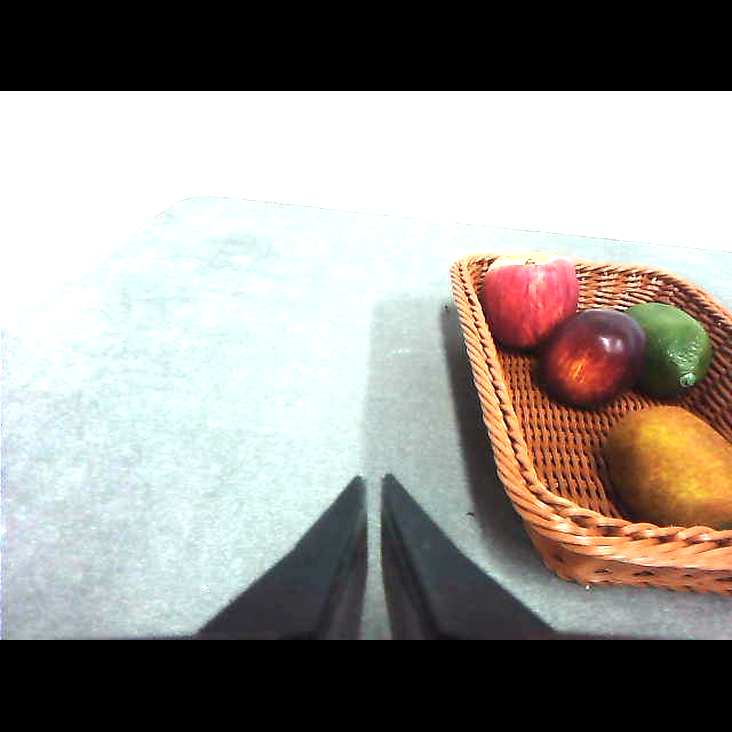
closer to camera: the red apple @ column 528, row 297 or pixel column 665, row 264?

the red apple @ column 528, row 297

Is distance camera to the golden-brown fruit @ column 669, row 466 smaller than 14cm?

no

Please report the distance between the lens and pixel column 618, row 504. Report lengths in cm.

27.9cm

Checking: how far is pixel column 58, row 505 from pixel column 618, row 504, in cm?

28.7cm

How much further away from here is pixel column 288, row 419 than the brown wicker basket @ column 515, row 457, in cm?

10.4cm

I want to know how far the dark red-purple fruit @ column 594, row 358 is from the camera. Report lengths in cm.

31.8cm

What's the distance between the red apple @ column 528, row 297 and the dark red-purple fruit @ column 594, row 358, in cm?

6.8cm

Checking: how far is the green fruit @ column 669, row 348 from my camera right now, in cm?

33.9cm

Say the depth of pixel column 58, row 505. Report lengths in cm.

25.7cm

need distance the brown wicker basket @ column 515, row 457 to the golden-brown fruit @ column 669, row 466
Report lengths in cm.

8.3cm

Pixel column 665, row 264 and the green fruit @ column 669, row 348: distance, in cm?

37.0cm

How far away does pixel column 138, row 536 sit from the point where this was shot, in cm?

24.6cm

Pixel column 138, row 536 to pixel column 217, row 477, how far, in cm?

4.9cm

